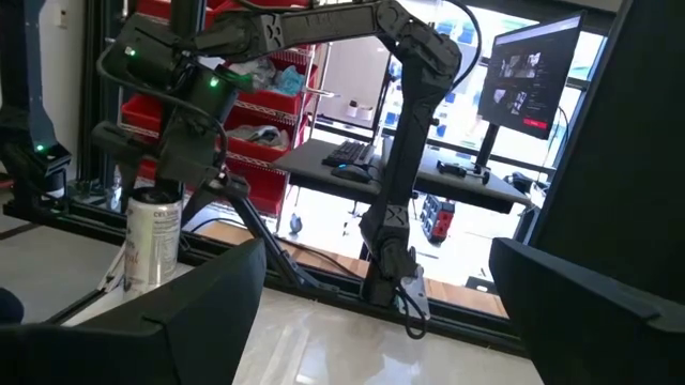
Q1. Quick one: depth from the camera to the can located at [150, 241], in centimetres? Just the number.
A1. 40.1

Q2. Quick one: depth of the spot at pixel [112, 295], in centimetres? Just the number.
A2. 45.1

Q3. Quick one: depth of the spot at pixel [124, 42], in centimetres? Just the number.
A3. 36.1

